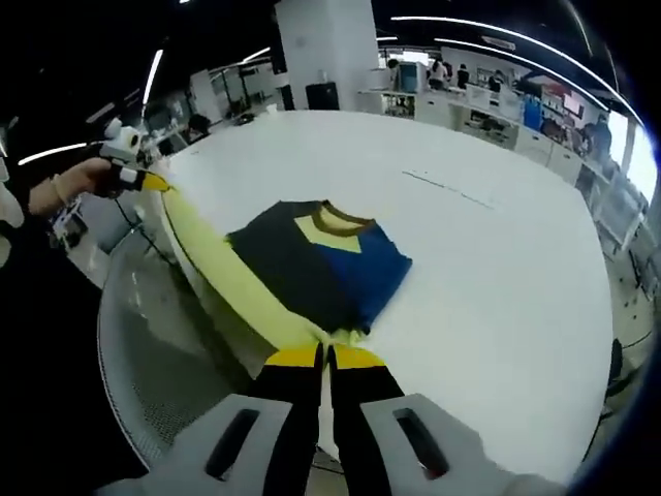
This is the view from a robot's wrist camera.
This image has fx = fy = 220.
Q1. Tell me the distance from the camera to the spot at pixel (422,249). Answer in millimeters. Just the number.
A1. 361

Q2. How far does the camera sit from the spot at pixel (233,129), in millimeters? Just the number.
A2. 1372

Q3. Is it the spot at pixel (420,383) or the spot at pixel (387,203) that's closer to the camera?
A3. spot at pixel (420,383)

Q4. Relative to the camera, is the spot at pixel (221,107) farther off than the spot at pixel (248,216)? Reply YES or NO.
A4. YES.

Q5. Give the depth of the spot at pixel (392,105) relative to the camera. Answer in millimeters. Just the number.
A5. 2836

Q6. Distance, the spot at pixel (387,203) to the spot at pixel (422,249), in millimeters? Just the number.
A6. 150

